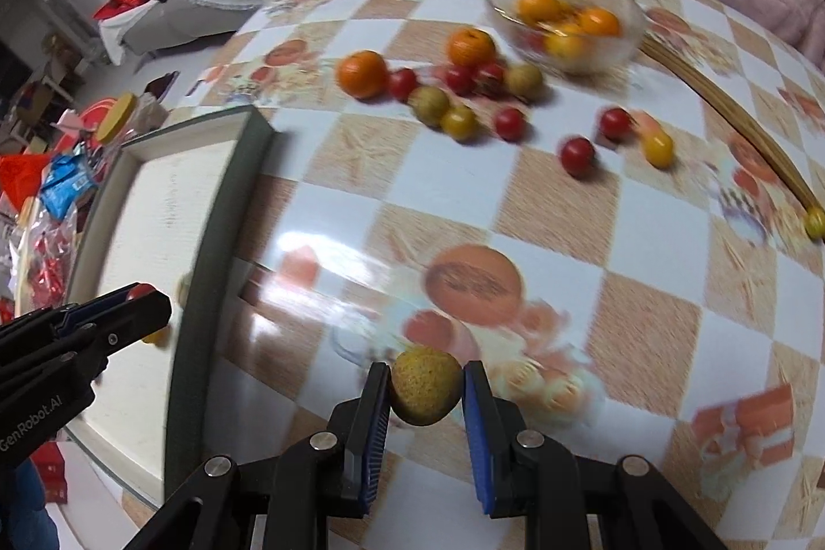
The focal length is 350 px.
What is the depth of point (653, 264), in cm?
16.6
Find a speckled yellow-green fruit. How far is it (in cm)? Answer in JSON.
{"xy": [424, 392], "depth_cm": 10.5}
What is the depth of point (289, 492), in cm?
5.7
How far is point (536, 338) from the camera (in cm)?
16.9
